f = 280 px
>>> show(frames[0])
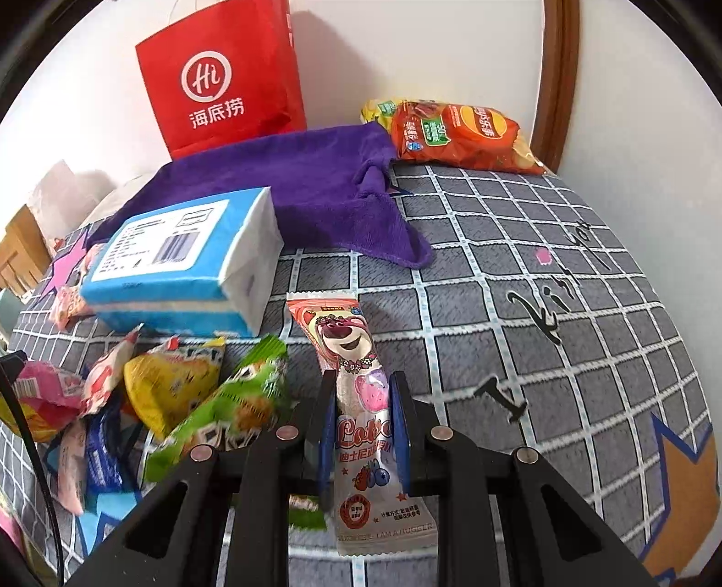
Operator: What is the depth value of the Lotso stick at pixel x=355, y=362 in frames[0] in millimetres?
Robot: 114
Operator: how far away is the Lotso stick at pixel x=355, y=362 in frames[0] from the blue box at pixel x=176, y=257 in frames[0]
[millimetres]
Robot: 117
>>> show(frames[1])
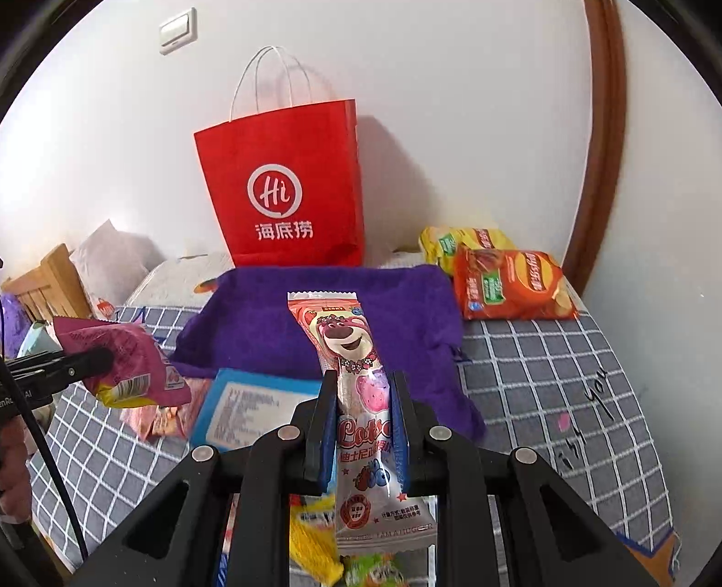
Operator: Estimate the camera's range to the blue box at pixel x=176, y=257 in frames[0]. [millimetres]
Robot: 136
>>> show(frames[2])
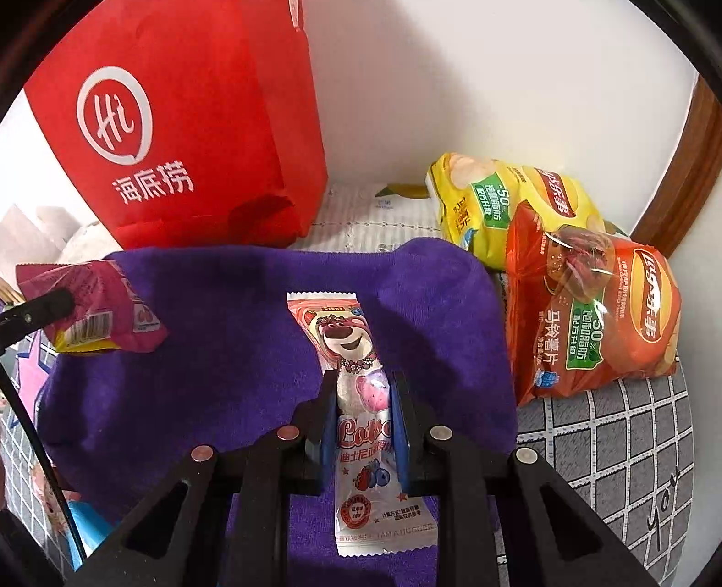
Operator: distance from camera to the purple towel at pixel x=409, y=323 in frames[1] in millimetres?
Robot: 358
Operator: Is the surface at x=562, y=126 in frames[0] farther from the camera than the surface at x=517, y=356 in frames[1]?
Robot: Yes
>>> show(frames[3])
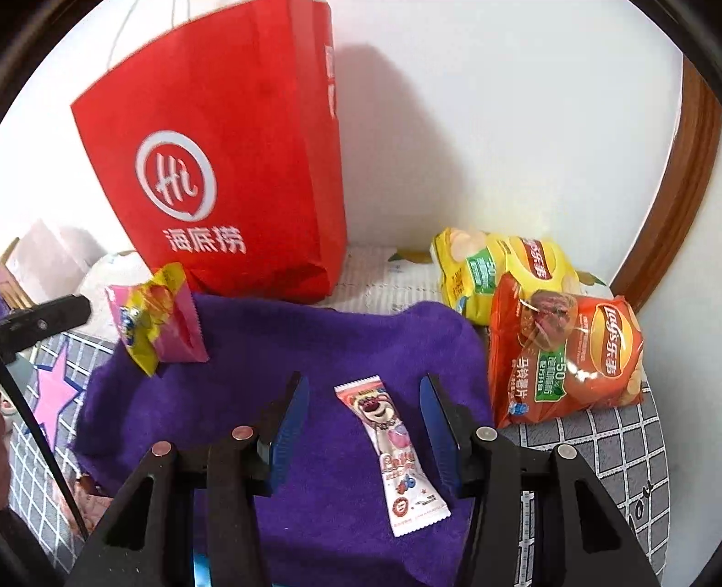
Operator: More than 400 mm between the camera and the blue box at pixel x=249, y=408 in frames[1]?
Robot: No
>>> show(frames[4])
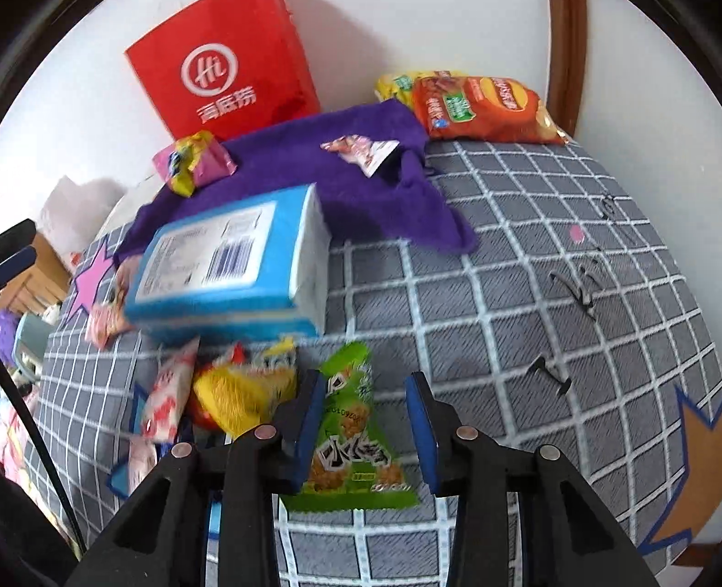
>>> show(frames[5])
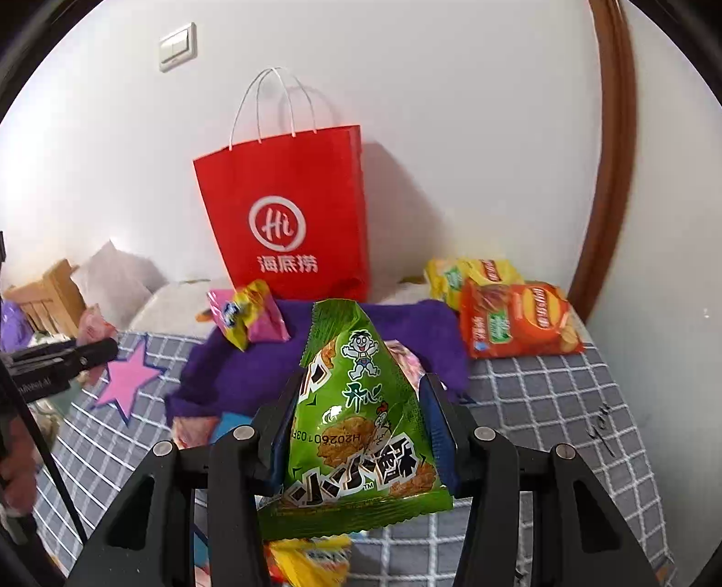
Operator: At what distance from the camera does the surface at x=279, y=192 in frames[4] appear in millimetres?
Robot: 179
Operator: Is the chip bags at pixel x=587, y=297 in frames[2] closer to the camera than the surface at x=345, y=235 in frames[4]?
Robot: Yes
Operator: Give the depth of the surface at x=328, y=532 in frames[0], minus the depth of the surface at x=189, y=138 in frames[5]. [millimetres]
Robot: -307
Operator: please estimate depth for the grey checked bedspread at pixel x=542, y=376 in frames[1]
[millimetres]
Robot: 277
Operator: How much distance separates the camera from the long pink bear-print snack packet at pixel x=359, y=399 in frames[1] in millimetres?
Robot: 102
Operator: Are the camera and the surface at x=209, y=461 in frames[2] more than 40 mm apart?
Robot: Yes
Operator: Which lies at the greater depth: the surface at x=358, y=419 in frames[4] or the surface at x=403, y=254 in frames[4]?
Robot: surface at x=403, y=254 in frames[4]
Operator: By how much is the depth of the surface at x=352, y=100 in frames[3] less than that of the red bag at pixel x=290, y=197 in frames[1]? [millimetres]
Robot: 143
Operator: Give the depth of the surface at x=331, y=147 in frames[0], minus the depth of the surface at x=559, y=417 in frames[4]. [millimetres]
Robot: 205
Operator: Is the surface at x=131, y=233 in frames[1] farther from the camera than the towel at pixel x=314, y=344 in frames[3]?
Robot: Yes
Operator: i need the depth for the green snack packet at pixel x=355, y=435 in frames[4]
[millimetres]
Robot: 112
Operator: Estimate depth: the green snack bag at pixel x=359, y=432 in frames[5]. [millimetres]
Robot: 78
